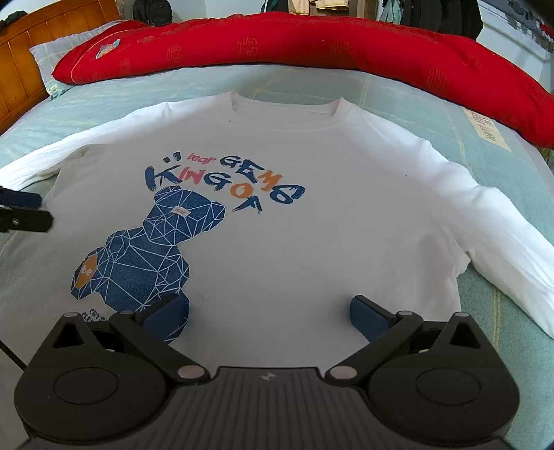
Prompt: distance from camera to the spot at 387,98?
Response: Roughly 35.6 centimeters.

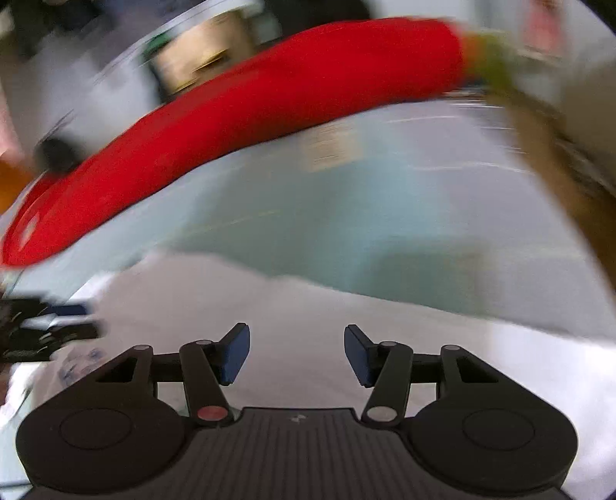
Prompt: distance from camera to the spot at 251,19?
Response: Roughly 125.5 centimeters.

